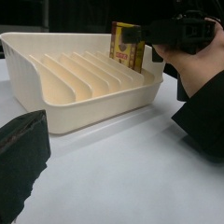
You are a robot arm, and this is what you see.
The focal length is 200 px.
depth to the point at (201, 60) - 251 millimeters
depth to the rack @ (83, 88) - 267 millimeters
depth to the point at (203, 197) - 217 millimeters
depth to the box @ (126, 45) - 343 millimeters
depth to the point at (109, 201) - 198 millimeters
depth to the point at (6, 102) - 312 millimeters
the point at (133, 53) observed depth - 339 millimeters
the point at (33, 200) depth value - 188 millimeters
